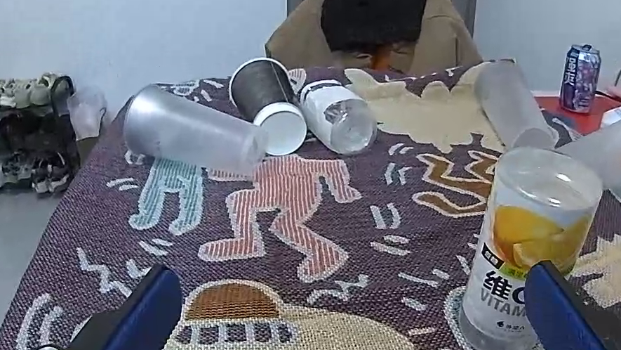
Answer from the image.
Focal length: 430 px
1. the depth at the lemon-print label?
Roughly 0.209 metres from the viewpoint.
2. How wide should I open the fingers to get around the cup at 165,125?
About 0.067 metres.
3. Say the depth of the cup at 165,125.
Maybe 0.447 metres.
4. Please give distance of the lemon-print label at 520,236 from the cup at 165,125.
About 0.383 metres.
